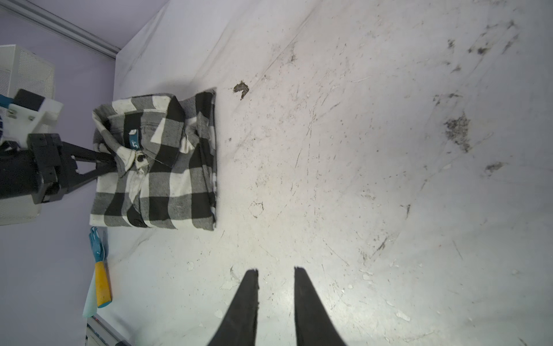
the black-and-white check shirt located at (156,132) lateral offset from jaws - left: 18.8 centimeters
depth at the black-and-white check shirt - 31.8 centimeters
